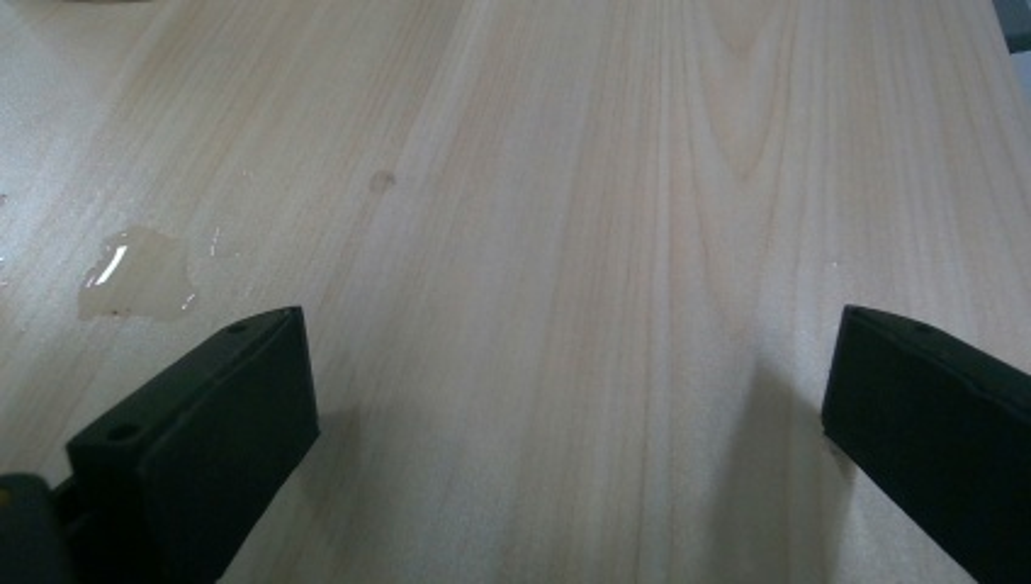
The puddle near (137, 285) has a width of 0.8 in.
